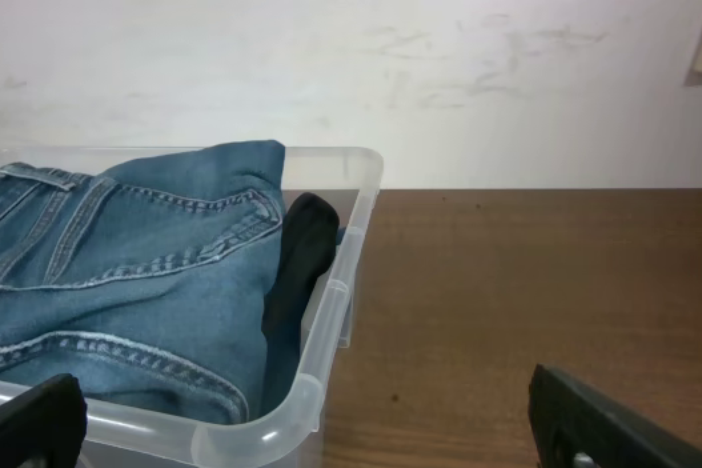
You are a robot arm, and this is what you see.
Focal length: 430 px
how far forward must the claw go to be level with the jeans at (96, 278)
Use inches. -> 5.0in.
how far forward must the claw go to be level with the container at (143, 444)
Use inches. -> 0.9in.
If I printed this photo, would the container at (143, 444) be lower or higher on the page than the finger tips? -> Lower.
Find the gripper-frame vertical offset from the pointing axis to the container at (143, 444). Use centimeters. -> Down by 4.3cm.
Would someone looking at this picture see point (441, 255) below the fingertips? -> No.
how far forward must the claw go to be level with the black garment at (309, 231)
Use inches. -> 7.1in.
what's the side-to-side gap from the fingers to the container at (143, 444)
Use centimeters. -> Left by 4.5cm.
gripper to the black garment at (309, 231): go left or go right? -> Right.
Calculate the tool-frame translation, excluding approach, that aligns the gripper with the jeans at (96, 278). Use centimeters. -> Left by 10.3cm, down by 4.3cm.
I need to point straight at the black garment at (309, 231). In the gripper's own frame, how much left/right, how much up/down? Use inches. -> Right by 0.5in, down by 1.5in.
